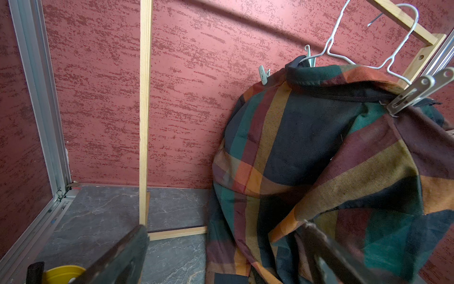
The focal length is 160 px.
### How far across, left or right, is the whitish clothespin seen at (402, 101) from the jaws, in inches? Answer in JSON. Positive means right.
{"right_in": 7.1}

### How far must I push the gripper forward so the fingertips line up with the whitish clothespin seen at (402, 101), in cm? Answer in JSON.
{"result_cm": 9.9}

